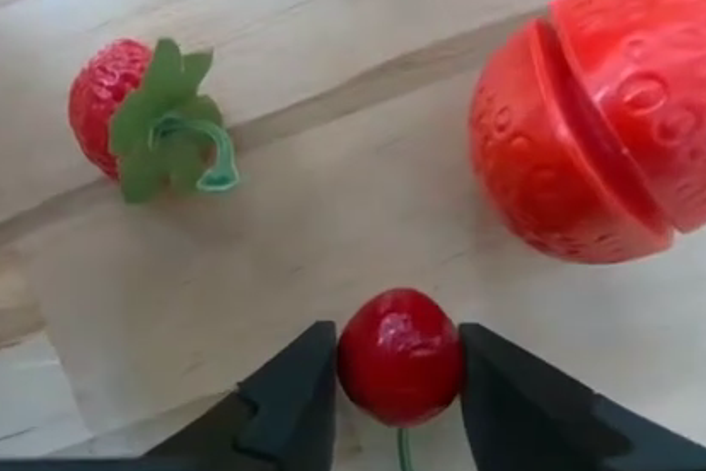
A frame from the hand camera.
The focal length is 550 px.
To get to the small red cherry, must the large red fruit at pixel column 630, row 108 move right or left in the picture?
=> Left
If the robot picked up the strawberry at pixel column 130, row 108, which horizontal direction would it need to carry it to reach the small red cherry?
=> Right
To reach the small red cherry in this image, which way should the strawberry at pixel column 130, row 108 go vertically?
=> Down
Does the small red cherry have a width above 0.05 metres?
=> No
